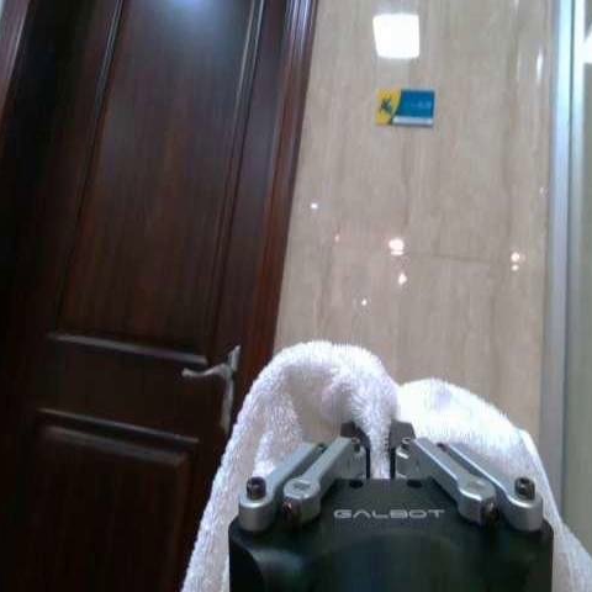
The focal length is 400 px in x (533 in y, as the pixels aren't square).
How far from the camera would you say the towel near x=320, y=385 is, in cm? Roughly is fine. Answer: ~21 cm
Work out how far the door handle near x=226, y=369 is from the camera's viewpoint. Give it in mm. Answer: ~890 mm
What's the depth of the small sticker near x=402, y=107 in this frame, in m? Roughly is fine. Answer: ~0.84 m
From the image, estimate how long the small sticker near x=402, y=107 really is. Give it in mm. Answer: ~115 mm
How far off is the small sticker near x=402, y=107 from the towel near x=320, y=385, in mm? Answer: ~721 mm
